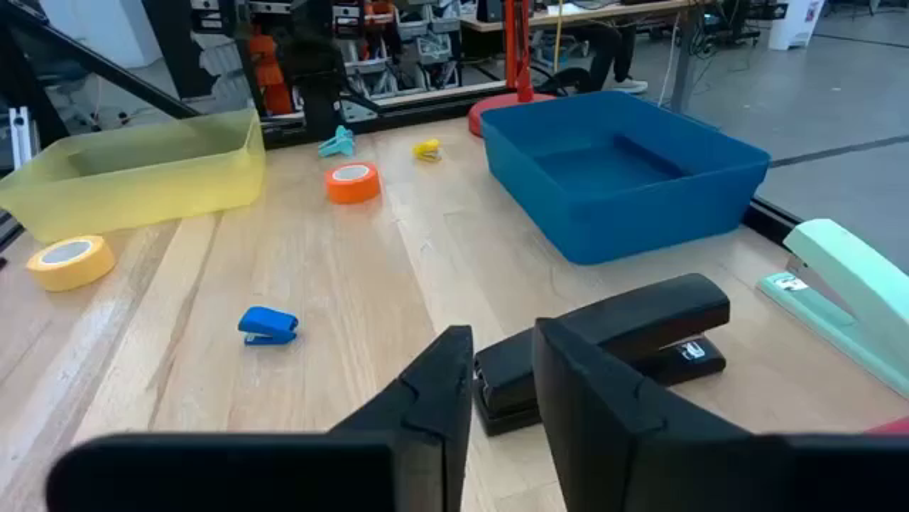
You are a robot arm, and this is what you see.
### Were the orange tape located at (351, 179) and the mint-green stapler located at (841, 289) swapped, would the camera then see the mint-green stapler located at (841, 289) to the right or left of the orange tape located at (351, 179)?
left

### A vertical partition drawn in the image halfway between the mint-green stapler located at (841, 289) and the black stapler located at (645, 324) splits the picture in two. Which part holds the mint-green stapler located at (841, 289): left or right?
right

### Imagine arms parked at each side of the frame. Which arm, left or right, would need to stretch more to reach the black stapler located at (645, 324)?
left

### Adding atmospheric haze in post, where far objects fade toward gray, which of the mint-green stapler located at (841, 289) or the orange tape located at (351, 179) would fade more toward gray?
the orange tape

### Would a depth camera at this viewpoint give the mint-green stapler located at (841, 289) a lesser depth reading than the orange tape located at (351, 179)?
yes

